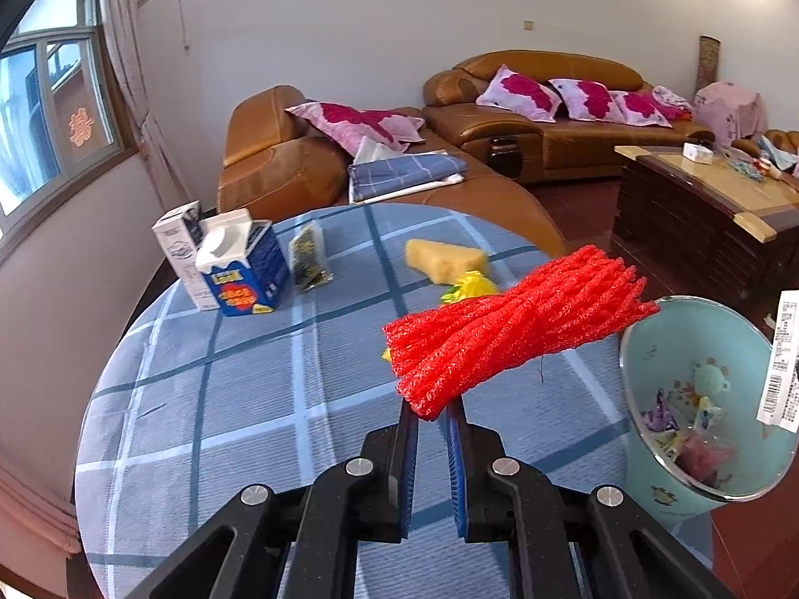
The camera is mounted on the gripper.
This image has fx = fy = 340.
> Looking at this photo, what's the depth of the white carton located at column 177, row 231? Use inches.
11.1
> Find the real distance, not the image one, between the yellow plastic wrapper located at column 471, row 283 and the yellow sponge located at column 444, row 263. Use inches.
2.3
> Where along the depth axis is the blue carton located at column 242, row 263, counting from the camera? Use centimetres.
29.8
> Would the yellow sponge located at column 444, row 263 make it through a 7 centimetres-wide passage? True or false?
true
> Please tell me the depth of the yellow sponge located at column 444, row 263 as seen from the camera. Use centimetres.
31.0
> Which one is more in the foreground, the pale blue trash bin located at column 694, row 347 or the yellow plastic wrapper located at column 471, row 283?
yellow plastic wrapper
